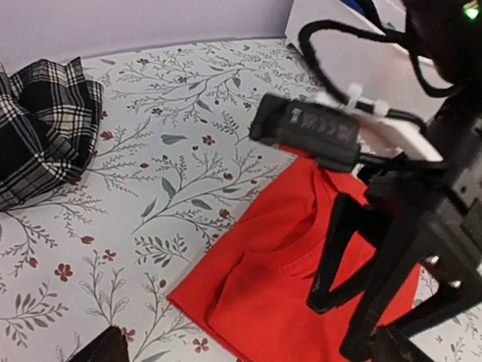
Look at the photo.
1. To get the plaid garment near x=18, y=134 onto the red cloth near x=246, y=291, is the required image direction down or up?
down
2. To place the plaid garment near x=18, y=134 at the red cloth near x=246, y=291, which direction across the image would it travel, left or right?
right
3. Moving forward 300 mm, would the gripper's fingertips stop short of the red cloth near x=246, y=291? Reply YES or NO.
NO
